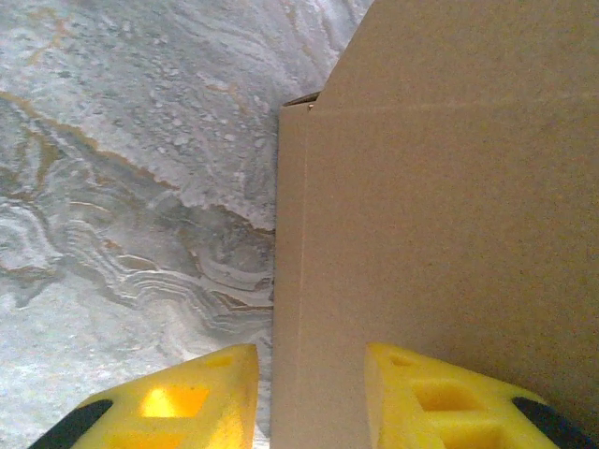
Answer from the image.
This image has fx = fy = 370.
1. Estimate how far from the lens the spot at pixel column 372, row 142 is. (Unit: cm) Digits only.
10.7
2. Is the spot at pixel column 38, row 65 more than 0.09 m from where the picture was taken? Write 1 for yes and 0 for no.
1
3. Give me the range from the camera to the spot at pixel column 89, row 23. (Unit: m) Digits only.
0.130
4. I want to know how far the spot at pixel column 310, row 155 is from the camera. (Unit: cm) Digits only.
14.4
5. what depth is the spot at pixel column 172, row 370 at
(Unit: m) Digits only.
0.075
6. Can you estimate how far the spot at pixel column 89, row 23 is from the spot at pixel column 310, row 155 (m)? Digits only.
0.092
